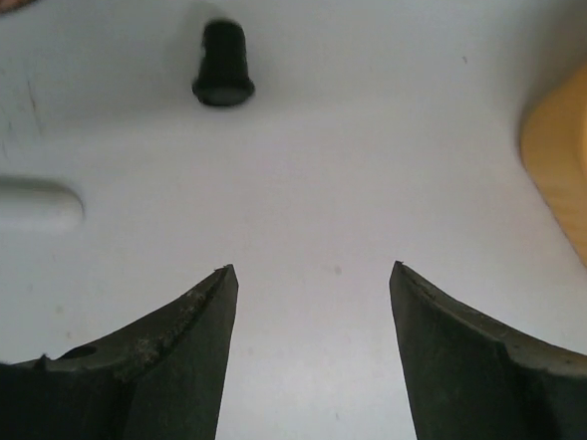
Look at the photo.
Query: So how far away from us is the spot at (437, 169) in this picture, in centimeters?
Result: 27.4
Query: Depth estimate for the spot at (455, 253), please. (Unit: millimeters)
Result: 284
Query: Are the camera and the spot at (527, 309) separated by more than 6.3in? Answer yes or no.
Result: yes
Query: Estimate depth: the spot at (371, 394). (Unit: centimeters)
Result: 28.3
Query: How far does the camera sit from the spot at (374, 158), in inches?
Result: 10.4
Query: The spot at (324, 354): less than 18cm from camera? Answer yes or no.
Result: no
